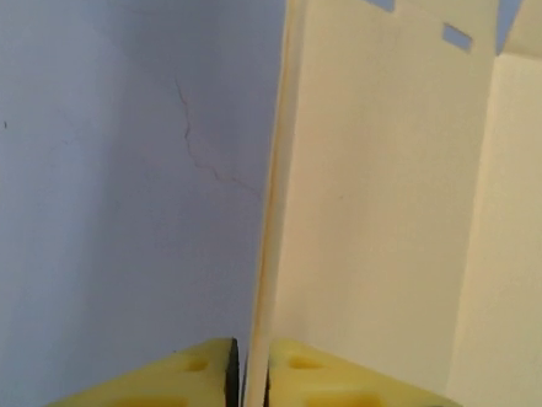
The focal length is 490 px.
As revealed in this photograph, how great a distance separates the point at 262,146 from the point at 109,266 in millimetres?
128

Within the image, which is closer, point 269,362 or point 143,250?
point 269,362

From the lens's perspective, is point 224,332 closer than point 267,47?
Yes

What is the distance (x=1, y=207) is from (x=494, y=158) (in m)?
0.351

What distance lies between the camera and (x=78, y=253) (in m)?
0.328

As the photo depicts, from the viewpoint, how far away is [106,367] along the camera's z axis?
0.298 metres

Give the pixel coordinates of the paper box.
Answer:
(401, 197)

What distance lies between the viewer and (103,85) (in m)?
0.364

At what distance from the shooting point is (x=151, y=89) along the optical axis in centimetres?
34.8

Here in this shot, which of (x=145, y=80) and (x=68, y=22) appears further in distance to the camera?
(x=68, y=22)

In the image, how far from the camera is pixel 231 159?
0.312m

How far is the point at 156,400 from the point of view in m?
0.072

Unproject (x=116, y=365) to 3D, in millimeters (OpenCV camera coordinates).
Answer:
(-96, 100, 297)

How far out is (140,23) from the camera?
0.370 m

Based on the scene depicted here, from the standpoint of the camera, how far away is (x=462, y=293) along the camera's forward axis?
13.6 cm

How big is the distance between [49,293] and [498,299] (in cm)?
28.8

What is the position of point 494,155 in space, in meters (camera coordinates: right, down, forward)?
(0.062, -0.013, 0.137)

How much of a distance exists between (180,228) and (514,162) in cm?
21.6
